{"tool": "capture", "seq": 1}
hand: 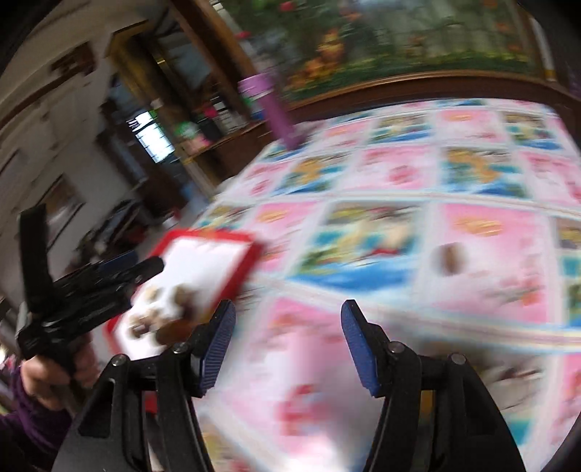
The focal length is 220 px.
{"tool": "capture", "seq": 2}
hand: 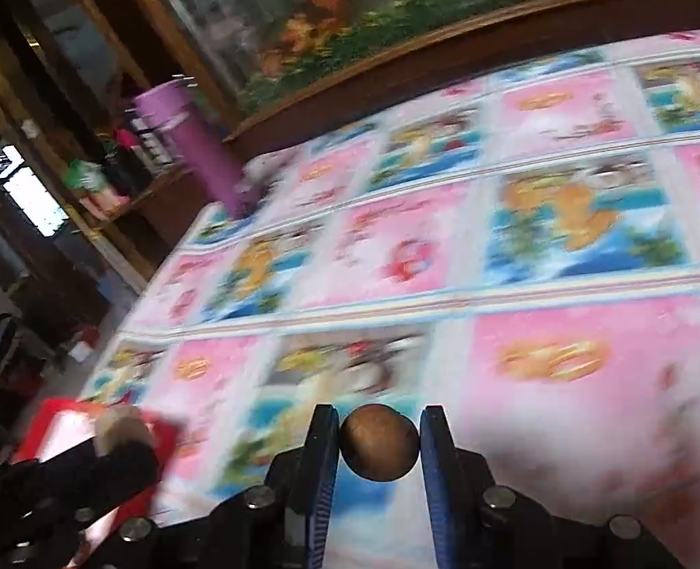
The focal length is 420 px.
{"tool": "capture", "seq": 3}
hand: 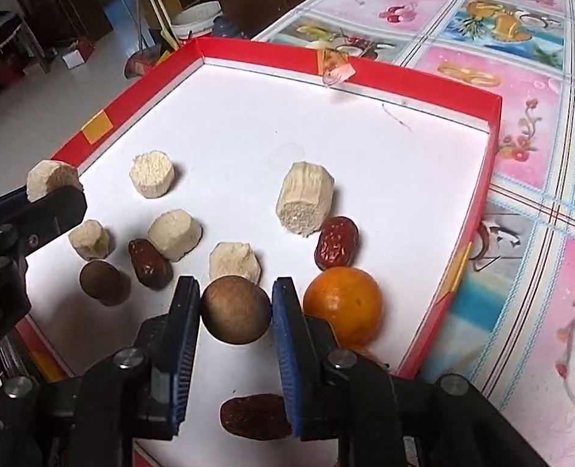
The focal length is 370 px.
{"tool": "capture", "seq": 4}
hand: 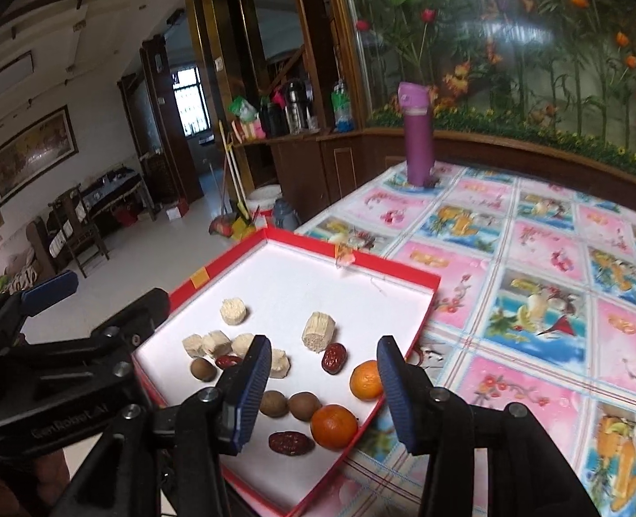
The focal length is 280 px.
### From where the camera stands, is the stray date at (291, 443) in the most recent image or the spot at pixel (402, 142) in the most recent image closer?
The stray date at (291, 443) in the most recent image.

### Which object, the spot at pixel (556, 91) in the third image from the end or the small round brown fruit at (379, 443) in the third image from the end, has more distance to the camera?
The spot at pixel (556, 91) in the third image from the end.

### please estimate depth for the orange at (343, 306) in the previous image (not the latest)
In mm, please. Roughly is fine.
137 millimeters.

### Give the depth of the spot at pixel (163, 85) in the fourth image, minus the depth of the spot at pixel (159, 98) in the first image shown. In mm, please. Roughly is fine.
1079 millimeters.

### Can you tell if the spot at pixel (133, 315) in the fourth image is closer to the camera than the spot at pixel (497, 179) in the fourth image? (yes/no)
Yes.

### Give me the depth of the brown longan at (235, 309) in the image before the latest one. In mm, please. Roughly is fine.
116 millimeters.

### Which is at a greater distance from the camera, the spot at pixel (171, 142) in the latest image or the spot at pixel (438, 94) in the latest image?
The spot at pixel (171, 142) in the latest image.

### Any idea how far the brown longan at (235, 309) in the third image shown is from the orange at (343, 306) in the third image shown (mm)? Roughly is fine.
43 millimeters.

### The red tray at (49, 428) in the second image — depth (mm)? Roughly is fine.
387 millimeters.

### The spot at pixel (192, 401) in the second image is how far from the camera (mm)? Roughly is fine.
313 millimeters.

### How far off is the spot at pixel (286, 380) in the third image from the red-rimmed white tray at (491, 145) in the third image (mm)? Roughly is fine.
163 millimeters.

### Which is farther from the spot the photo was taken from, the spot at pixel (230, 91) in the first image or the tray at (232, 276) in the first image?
The spot at pixel (230, 91) in the first image.

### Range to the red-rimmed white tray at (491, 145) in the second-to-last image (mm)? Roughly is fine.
176 millimeters.

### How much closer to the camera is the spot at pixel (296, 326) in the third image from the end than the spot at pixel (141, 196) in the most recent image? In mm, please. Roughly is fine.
3054 millimeters.

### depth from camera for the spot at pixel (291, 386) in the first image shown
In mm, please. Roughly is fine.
157 millimeters.

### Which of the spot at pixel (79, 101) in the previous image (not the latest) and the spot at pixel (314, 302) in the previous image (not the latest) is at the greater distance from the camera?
The spot at pixel (79, 101) in the previous image (not the latest).

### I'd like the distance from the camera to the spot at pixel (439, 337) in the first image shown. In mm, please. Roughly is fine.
127 millimeters.

